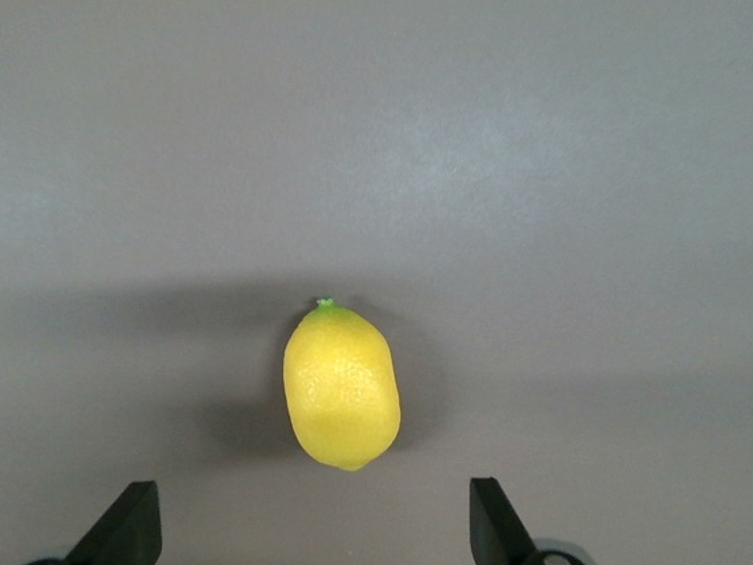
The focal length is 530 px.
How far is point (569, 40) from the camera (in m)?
0.281
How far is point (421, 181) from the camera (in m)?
0.294
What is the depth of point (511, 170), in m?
0.291
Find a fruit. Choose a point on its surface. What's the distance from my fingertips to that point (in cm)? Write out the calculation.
Where the fingertips would meet: at (315, 486), depth ≈ 16.4 cm
Fruit: at (343, 387), depth ≈ 25.3 cm
Ahead = object depth - fingertip depth = 25.3 - 16.4 = 8.9 cm
Right of the fingertips ≈ 0.8 cm
Down from the fingertips ≈ -1.5 cm
Distance = √(ahead² + right² + down²) = √(8.9² + 0.8² + (-1.5)²) = 9.1 cm
